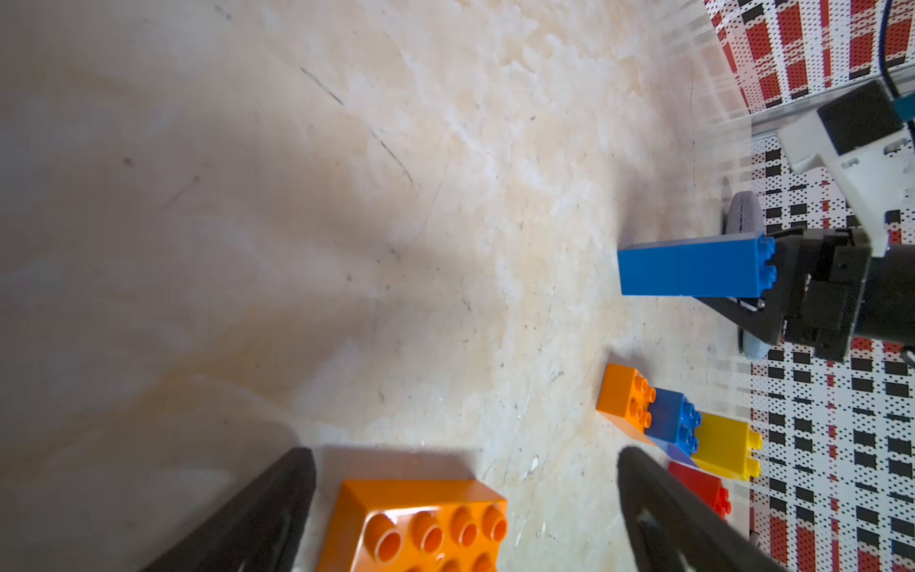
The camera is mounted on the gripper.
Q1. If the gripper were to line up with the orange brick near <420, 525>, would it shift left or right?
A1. Left.

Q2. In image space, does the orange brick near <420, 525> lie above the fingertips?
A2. No.

